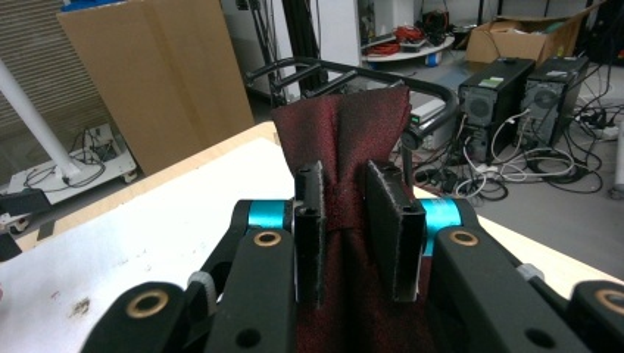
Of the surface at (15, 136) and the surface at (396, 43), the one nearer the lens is the surface at (15, 136).
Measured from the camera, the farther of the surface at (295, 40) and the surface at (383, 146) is the surface at (295, 40).
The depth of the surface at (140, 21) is 5.1 ft.
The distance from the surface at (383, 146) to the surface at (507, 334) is 0.3 ft.
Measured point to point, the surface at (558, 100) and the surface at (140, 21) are 6.3 ft apart.
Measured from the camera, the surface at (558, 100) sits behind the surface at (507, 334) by 4.2 ft.
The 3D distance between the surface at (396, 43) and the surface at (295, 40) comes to 5.7 ft.
